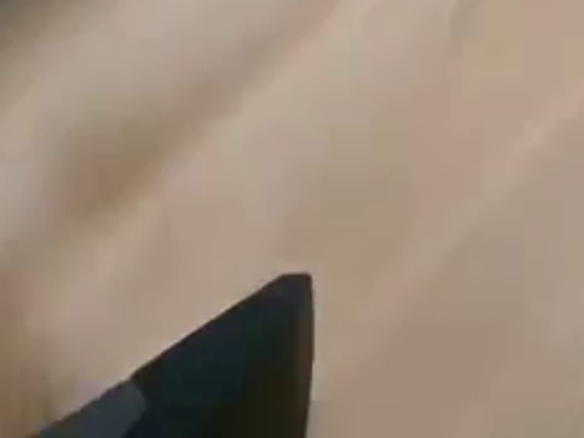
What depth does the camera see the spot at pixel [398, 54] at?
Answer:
29.6 centimetres
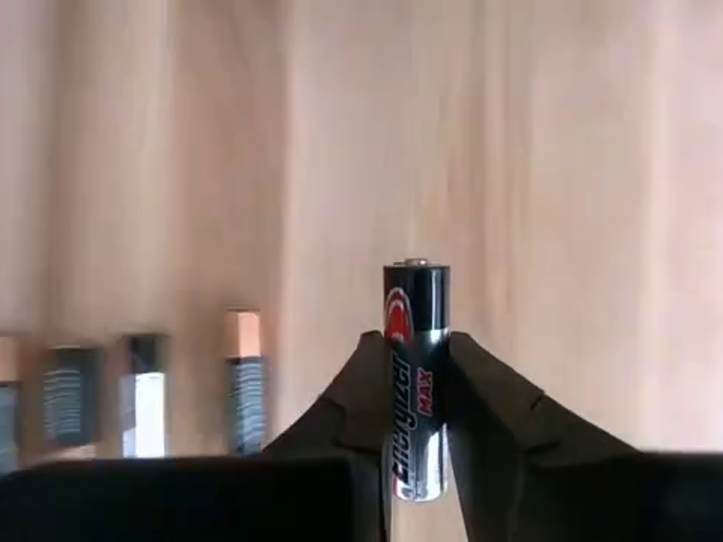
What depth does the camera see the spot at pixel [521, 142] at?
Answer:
18.1 centimetres
